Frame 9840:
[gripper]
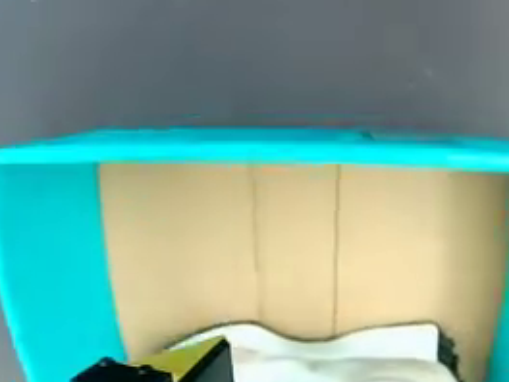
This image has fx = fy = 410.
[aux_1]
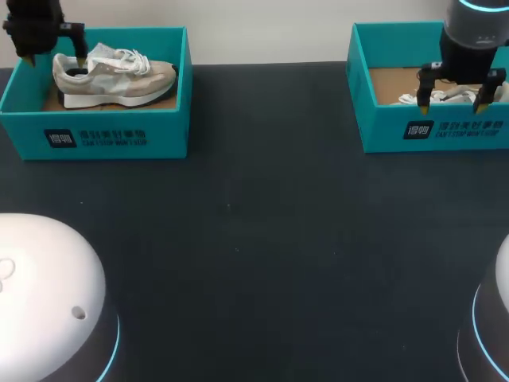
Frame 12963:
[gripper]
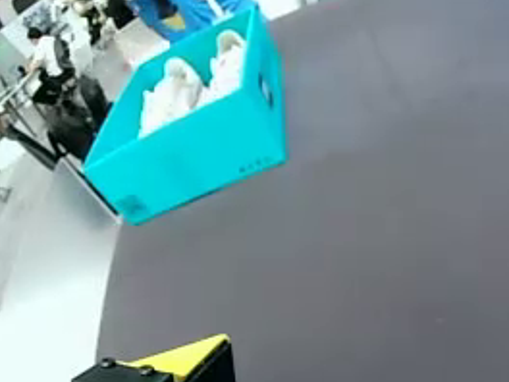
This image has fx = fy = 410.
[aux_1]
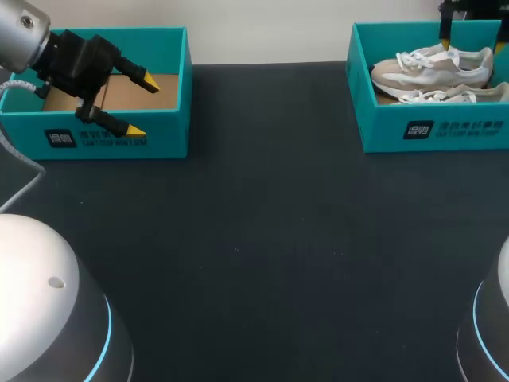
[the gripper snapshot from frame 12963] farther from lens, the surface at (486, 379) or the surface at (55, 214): The surface at (55, 214)
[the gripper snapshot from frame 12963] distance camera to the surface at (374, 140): 54 cm
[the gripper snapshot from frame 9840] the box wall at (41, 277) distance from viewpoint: 27 cm
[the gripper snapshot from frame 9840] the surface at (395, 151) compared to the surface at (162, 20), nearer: The surface at (395, 151)
